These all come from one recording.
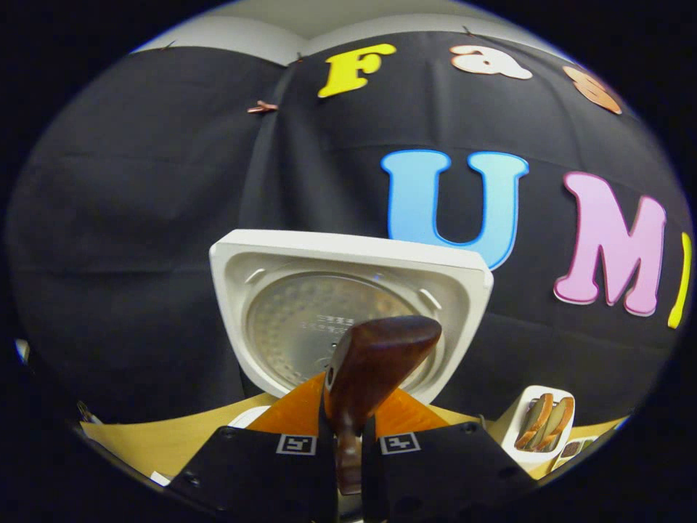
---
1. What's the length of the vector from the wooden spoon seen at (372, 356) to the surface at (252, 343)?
20.4 cm
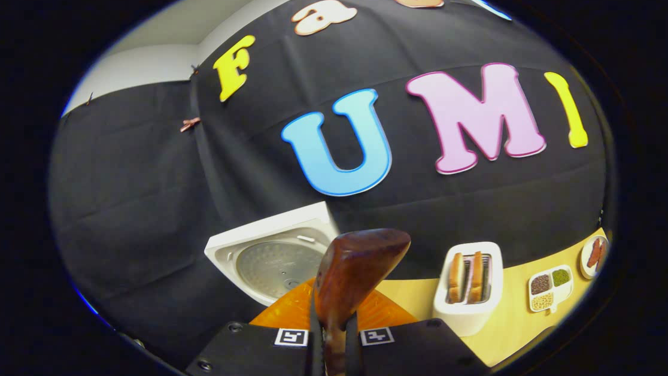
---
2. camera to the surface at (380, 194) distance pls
54.8 cm
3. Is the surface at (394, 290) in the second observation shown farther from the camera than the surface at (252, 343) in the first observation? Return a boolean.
true
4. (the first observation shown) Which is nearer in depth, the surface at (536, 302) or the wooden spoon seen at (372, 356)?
the wooden spoon seen at (372, 356)
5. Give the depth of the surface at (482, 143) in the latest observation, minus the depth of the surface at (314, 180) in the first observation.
-19.2 cm
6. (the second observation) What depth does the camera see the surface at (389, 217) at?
55.7 cm
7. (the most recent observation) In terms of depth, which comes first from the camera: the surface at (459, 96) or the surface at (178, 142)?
the surface at (459, 96)
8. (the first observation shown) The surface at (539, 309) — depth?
35.6 cm
